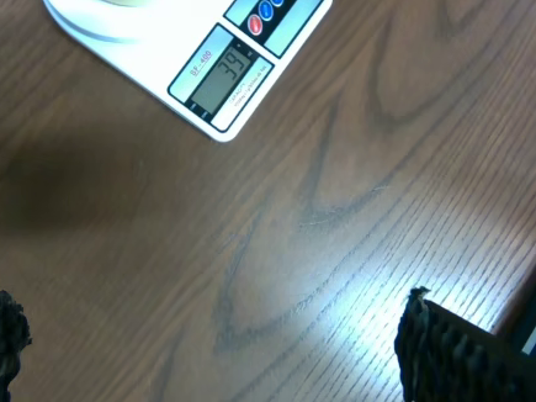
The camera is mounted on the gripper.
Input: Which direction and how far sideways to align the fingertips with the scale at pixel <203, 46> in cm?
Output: Left by 0.8 cm
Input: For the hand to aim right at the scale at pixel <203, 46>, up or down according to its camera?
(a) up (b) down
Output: a
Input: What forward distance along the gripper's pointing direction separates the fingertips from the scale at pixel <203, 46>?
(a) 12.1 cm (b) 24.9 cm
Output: b
